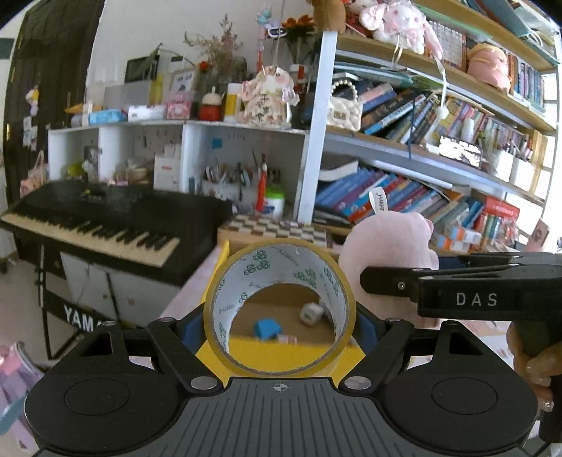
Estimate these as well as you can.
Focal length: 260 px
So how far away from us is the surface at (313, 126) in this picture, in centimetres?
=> The camera sees the surface at (313, 126) at a depth of 63.8 centimetres.
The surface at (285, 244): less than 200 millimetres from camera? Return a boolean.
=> True
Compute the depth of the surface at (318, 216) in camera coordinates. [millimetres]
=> The surface at (318, 216) has a depth from the camera of 777 millimetres.
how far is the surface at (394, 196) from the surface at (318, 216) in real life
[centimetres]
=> From the surface at (318, 216) to the surface at (394, 196) it is 25.9 centimetres.
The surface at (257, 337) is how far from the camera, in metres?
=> The surface at (257, 337) appears at a camera distance of 0.360 metres.
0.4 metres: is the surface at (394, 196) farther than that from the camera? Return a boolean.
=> True
